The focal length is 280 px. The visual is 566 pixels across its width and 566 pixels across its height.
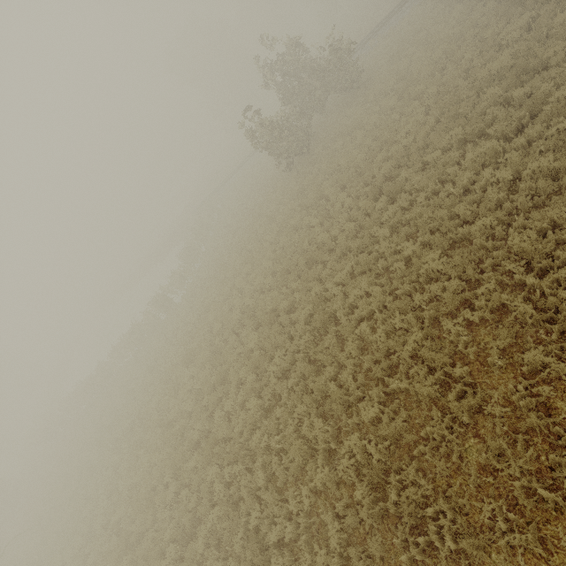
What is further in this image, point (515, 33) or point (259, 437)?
point (515, 33)

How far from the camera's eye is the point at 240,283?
55.7ft

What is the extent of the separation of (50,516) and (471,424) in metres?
25.7

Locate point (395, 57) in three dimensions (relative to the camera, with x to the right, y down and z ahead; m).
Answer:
(7.88, -15.73, 19.78)

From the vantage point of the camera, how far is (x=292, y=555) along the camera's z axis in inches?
271

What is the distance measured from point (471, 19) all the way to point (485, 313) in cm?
1706

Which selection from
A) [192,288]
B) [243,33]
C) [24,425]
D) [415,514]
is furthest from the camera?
[243,33]

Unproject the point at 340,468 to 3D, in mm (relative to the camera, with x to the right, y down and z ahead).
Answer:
(1383, 4424, 6758)

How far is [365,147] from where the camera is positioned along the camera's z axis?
1572cm

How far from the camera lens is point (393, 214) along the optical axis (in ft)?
36.0

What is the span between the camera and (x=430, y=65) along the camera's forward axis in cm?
1495

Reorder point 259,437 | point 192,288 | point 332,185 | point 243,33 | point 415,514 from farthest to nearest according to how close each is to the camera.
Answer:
1. point 243,33
2. point 192,288
3. point 332,185
4. point 259,437
5. point 415,514

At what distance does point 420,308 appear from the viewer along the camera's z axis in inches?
322

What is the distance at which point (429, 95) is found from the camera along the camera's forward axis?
47.7 feet

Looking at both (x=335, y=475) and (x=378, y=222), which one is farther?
(x=378, y=222)

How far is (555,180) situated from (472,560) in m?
8.34

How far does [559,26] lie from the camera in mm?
10156

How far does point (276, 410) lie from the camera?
388 inches

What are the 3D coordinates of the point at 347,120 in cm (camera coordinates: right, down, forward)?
(456, -1155, 2014)

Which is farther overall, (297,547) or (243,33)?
(243,33)
